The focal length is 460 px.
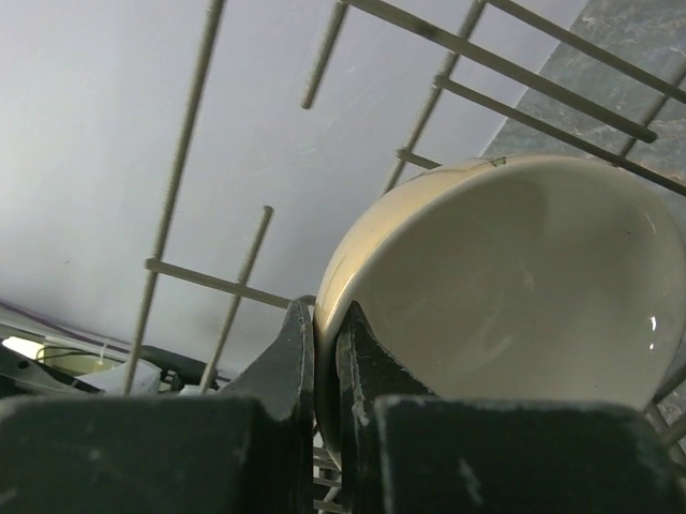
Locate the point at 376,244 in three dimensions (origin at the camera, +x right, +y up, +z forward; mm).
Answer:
(8, 3, 113)

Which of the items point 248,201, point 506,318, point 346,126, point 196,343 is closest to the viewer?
point 506,318

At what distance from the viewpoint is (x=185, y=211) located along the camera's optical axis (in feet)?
2.100

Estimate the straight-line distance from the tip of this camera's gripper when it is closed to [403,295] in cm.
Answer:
2.7

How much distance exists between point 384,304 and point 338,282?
0.040 meters

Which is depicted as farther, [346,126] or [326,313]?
[346,126]

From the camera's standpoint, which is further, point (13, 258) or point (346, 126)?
point (13, 258)

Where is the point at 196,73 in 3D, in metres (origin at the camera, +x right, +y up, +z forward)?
(-0.049, 0.062, 0.154)

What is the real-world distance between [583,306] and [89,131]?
0.593 m

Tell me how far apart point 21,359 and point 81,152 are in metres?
0.325

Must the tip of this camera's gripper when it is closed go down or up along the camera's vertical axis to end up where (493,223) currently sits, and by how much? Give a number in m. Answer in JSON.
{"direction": "up", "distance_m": 0.029}

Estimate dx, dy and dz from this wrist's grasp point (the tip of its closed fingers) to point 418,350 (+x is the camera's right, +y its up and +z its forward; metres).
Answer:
(0.031, -0.017, 0.020)

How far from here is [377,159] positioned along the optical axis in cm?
58.3

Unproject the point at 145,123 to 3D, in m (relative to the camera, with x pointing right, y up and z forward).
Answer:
(-0.242, 0.163, 0.561)

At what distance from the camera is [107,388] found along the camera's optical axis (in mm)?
560

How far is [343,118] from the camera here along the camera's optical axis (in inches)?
21.71

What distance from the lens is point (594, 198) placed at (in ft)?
0.460

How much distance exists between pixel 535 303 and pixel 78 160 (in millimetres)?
607

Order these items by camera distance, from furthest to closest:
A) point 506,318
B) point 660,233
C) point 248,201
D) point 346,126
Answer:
1. point 248,201
2. point 346,126
3. point 506,318
4. point 660,233

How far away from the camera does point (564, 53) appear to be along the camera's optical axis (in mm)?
403

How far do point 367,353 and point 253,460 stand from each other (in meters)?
0.064

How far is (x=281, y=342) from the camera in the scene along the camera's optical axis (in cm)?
10.6

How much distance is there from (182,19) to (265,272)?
0.356 metres

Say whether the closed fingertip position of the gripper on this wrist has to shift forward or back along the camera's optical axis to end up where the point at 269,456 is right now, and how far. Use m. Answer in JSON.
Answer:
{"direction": "back", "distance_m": 0.106}

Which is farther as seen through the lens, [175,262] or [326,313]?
[175,262]

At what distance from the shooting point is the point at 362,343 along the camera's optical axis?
0.105m

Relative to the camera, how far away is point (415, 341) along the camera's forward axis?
0.168 m
